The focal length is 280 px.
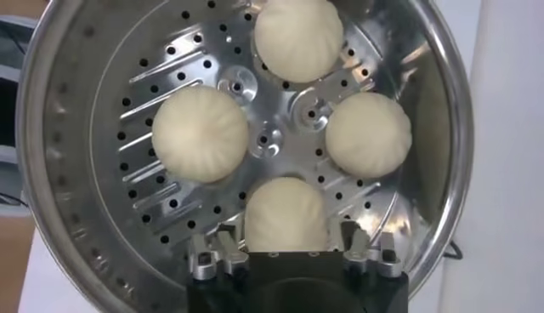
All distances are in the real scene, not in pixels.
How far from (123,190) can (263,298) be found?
0.158 metres

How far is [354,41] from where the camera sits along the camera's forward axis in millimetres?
259

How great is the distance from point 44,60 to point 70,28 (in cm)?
2.7

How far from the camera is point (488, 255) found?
458 millimetres

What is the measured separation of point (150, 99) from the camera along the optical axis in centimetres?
23.4

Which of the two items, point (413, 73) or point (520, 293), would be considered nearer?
point (413, 73)

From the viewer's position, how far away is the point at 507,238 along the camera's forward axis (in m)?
0.464

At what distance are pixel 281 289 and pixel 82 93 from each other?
20.2cm

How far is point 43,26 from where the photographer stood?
0.511ft

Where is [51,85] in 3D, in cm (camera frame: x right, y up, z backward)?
(-13.5, 4.6, -16.8)

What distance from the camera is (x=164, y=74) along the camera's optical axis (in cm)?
23.6

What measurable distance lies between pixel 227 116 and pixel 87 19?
0.369ft

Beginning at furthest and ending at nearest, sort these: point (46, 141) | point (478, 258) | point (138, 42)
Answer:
1. point (478, 258)
2. point (138, 42)
3. point (46, 141)

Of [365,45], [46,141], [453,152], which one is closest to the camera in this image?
[46,141]

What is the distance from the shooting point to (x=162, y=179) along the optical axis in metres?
0.233

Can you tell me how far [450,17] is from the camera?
449 millimetres

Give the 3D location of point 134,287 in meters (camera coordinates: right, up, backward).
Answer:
(-0.097, -0.087, -0.192)

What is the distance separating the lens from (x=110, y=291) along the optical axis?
0.529 ft

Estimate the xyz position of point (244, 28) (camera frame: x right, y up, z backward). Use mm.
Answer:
(-27, 119, -249)

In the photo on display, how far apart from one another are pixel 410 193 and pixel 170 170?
20.2 centimetres

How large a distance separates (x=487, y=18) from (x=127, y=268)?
616 mm

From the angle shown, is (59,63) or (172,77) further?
(172,77)

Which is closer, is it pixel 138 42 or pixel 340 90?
pixel 138 42
